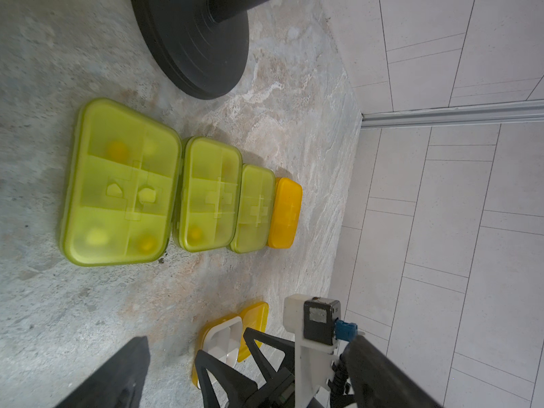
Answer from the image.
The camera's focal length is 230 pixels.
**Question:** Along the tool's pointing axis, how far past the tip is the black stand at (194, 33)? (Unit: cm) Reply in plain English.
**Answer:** The forward distance from the fingertips along the tool axis to the black stand at (194, 33) is 14.8 centimeters.

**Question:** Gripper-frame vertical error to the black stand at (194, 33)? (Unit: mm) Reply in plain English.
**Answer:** The up/down offset of the black stand at (194, 33) from the tool axis, in the gripper's frame, is 125 millimeters up.

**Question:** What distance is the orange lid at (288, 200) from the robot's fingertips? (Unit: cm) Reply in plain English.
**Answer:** Measured from the fingertips, the orange lid at (288, 200) is 24.4 centimeters away.

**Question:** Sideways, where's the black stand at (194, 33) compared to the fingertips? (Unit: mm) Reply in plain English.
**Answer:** Compared with the fingertips, the black stand at (194, 33) sits off to the side by 40 millimeters left.

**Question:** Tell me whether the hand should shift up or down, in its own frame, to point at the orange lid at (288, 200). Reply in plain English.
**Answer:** To aim directly at the orange lid at (288, 200), the end effector must shift, in its own frame, down.

